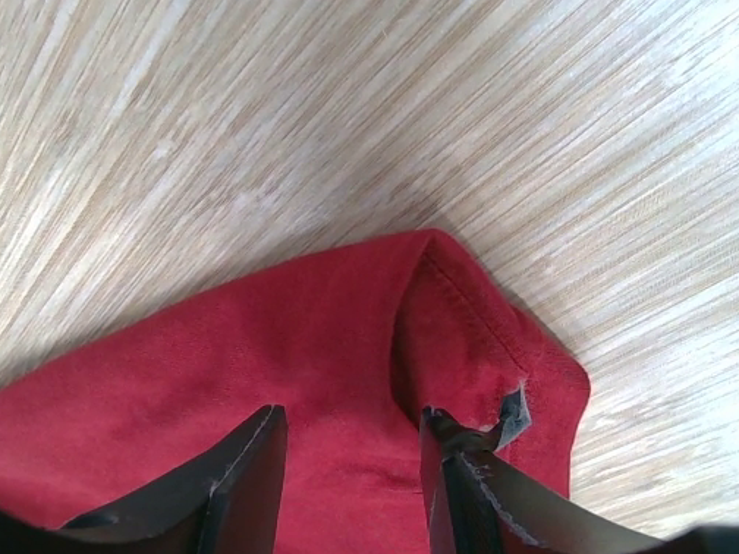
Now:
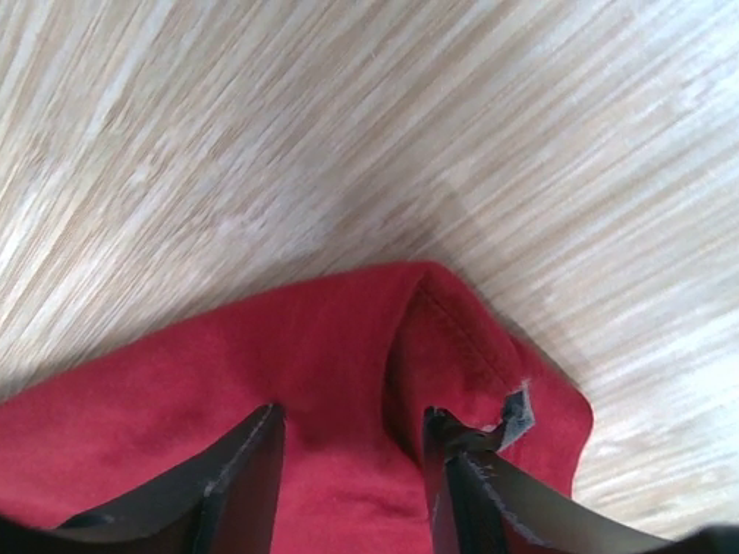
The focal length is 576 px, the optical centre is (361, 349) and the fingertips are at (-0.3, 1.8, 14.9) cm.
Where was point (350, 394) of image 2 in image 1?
[358, 362]
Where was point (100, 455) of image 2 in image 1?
[112, 428]
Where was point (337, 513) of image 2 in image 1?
[343, 486]
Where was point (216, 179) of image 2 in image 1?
[234, 154]
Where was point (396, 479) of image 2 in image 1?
[401, 446]
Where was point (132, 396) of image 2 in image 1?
[147, 368]
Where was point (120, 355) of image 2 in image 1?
[137, 328]
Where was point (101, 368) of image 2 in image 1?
[117, 342]
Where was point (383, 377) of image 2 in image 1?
[390, 342]
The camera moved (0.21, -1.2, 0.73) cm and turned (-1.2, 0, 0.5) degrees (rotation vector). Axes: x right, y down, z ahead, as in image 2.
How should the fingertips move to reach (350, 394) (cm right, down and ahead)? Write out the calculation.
Same point in image 1: (358, 362)
Lens distortion: small
With the camera's turn undone = (358, 362) rotated by (1.2, 0, -0.5) degrees = (358, 350)
Disparity in y = 350 - 394 = -44 px
Pixels from centre = 350 - 349 = 1 px
Depth = (focal length * move down - pixels from centre * move ahead) / disparity = (576 * (-1.2) - 1 * 0.73) / (-44) = (-691.2 - 0.73) / (-44) = -691.93 / (-44) = 15.7 cm
Right of the camera = (x - centre x) * depth / focal length = (350 - 361) * 15.7 / 576 = -0.3 cm
Down from the camera = (y - centre y) * depth / focal length = (394 - 349) * 15.7 / 576 = 1.2 cm
Offset = (right, down, depth) - fingertips = (-0.3, 1.2, 15.7) - (-0.3, 1.8, 14.9) = (0.0, -0.6, 0.8) cm
Would closing now pinch that exact spot? maybe
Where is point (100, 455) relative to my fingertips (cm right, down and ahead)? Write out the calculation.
Same point in image 1: (112, 428)
Lens distortion: small
With the camera's turn undone = (112, 428) rotated by (1.2, 0, -0.5) degrees = (113, 418)
Disparity in y = 418 - 455 = -37 px
Pixels from centre = 418 - 349 = 69 px
Depth = (focal length * move down - pixels from centre * move ahead) / disparity = (576 * (-1.2) - 69 * 0.73) / (-37) = (-691.2 - 50.37) / (-37) = -741.57 / (-37) = 20.0 cm
Right of the camera = (x - centre x) * depth / focal length = (100 - 361) * 20.0 / 576 = -9.1 cm
Down from the camera = (y - centre y) * depth / focal length = (455 - 349) * 20.0 / 576 = 3.7 cm
Offset = (right, down, depth) - fingertips = (-9.1, 3.7, 20.0) - (-0.3, 1.8, 14.9) = (-8.8, 1.9, 5.1) cm
Would closing now pinch that exact spot? no
